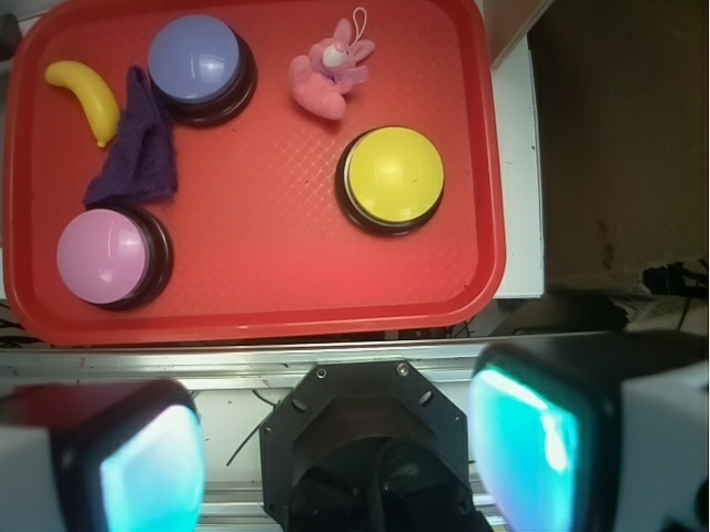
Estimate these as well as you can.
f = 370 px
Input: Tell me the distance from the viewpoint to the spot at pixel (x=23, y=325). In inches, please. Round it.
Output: 11 in
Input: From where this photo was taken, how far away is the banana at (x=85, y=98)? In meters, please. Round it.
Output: 0.27 m
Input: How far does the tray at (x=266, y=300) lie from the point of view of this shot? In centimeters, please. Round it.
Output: 30 cm
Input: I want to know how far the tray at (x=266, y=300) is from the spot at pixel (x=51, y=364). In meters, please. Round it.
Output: 0.19 m
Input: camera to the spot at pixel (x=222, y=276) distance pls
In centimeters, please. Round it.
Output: 29 cm
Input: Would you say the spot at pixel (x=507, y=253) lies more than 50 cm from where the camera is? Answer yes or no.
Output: no
